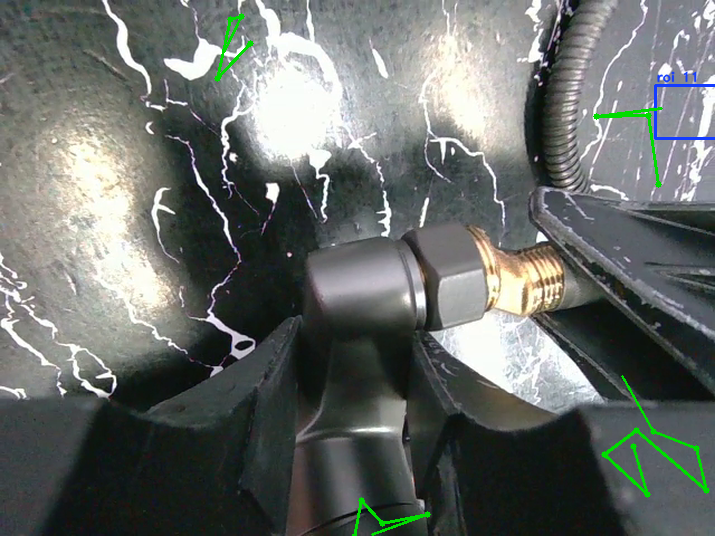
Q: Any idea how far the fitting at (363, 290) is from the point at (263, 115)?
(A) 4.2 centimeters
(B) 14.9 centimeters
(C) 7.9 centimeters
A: (C) 7.9 centimeters
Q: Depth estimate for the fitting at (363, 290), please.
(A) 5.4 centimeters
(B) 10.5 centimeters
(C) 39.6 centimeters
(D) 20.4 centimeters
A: (B) 10.5 centimeters
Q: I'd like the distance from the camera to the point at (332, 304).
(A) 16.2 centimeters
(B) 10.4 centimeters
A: (B) 10.4 centimeters
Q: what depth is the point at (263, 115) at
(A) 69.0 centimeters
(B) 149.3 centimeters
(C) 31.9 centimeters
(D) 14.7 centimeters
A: (D) 14.7 centimeters
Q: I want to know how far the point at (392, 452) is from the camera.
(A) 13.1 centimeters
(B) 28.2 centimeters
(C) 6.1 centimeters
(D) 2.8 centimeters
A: (A) 13.1 centimeters
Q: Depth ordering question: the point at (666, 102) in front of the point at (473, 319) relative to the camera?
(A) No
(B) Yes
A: (A) No
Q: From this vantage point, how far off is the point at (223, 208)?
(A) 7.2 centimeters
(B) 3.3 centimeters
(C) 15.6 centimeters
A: (C) 15.6 centimeters
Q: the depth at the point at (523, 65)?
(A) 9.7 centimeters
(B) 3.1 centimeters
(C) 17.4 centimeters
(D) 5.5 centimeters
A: (C) 17.4 centimeters
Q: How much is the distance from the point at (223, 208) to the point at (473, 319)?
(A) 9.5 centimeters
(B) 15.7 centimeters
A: (A) 9.5 centimeters
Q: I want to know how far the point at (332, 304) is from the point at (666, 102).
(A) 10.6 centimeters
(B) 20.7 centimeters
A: (B) 20.7 centimeters
